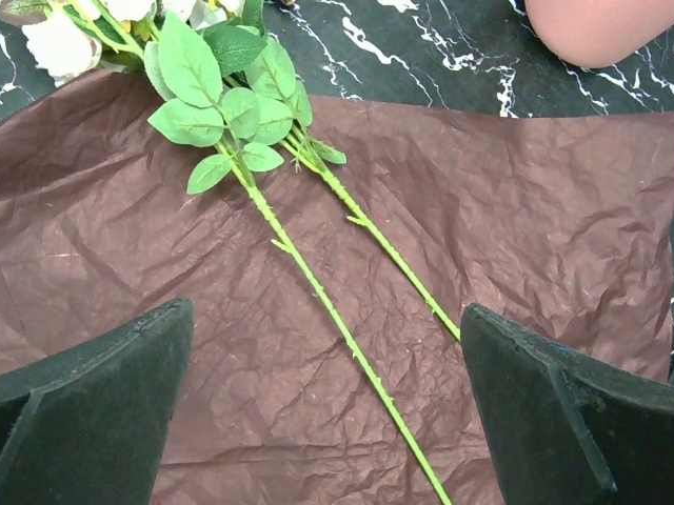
Suppose the picture is rotated 360 degrees. Which side of the gripper would the salmon-pink vase at (x=592, y=32) then be on, left or right?
Options: left | right
right

If a waterline drawn on the image rose steadily from its bottom edge, which of the salmon-pink vase at (x=592, y=32) or the stem at (x=245, y=178) would it reach last?
Options: the stem | the salmon-pink vase
the salmon-pink vase

Shove the salmon-pink vase at (x=592, y=32) toward the stem at (x=245, y=178): does it go right or left in this picture?
Options: left | right
left

If the gripper swept sideways toward the stem at (x=245, y=178), which of its sides, left or right, would the gripper reach last, as seen from the camera?
Options: left | right
left

